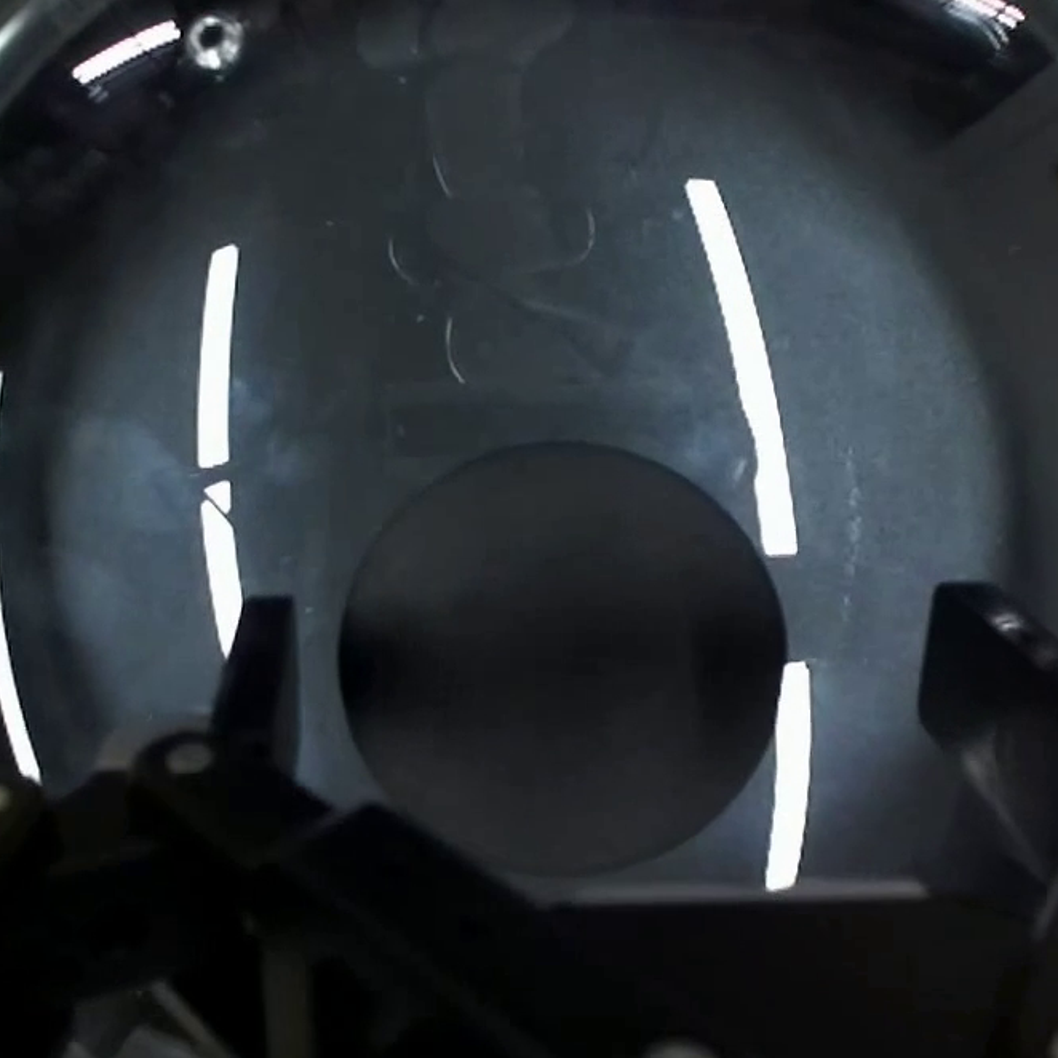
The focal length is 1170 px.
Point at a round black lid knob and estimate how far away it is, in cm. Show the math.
Pixel: (563, 662)
Endpoints: (562, 443), (562, 876)
Size in the image = 876 - 443 = 433 px
Physical size ~ 5.5 cm
Distance from the camera = focal length * physical size / size in the image = 1170 * 5.5 / 433 = 14.9 cm
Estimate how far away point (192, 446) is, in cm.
26.4
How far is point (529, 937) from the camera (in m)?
0.08
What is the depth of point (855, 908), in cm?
9.2
